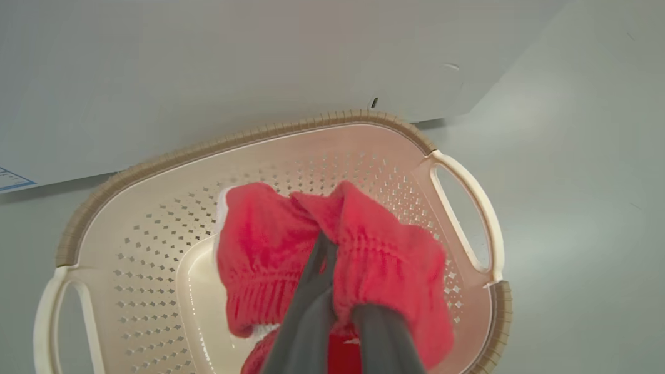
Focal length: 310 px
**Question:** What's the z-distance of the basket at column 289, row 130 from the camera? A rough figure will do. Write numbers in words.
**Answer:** twenty-two centimetres

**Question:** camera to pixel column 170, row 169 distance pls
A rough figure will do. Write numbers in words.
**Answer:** twenty centimetres

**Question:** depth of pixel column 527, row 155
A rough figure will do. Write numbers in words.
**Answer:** forty centimetres

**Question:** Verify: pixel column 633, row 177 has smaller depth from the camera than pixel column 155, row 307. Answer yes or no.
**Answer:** no

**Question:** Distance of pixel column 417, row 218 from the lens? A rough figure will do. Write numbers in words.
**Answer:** twenty-six centimetres

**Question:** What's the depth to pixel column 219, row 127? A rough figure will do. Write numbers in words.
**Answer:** twenty-seven centimetres

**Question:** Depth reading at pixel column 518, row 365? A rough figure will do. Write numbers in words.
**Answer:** thirty centimetres

